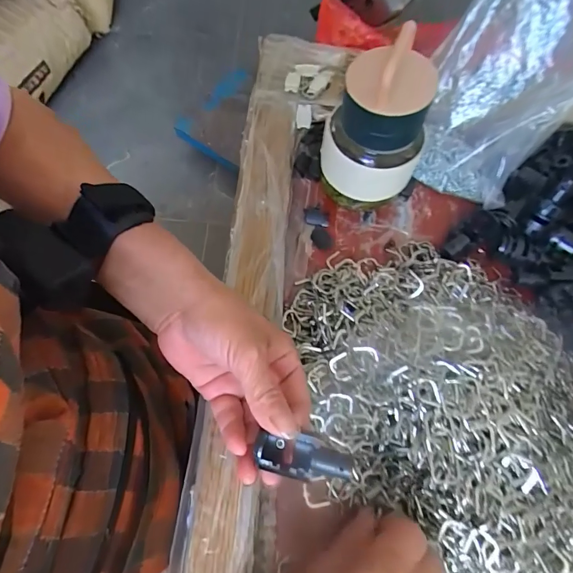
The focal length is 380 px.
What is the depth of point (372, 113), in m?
0.251
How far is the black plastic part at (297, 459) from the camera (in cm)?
20.7
